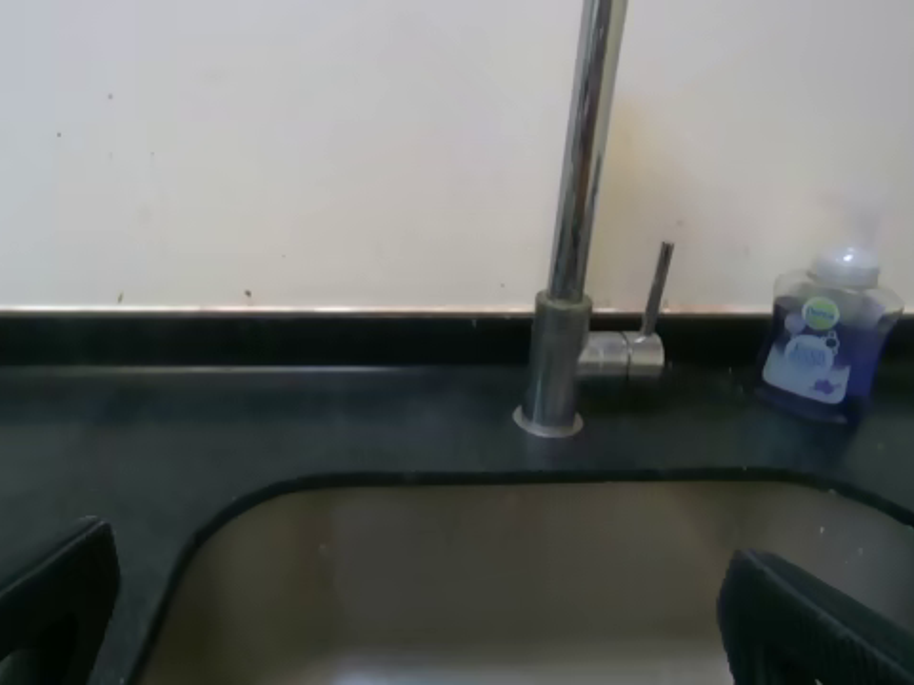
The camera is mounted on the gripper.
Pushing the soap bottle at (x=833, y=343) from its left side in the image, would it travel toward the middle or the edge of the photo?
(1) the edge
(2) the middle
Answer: 1
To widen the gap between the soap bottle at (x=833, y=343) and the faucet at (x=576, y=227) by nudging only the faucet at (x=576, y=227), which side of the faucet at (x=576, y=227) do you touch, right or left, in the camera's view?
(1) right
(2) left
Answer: 1
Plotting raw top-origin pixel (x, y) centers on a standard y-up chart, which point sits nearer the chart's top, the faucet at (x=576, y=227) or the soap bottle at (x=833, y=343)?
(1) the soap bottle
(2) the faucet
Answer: 1
